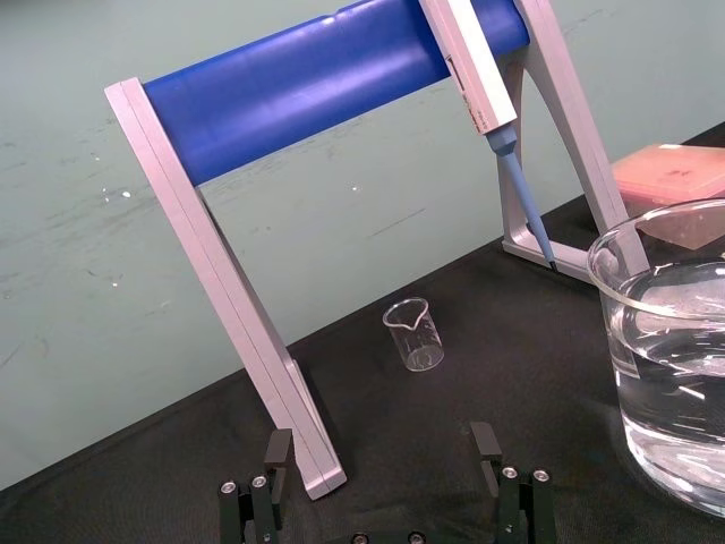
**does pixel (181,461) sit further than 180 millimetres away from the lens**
yes

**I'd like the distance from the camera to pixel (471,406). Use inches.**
about 12.2 inches

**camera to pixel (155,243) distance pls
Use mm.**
about 641 millimetres

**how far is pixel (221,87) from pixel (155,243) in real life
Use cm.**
about 45.1 centimetres

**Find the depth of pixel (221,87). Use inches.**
about 10.0 inches

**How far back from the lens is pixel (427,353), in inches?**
about 13.8 inches

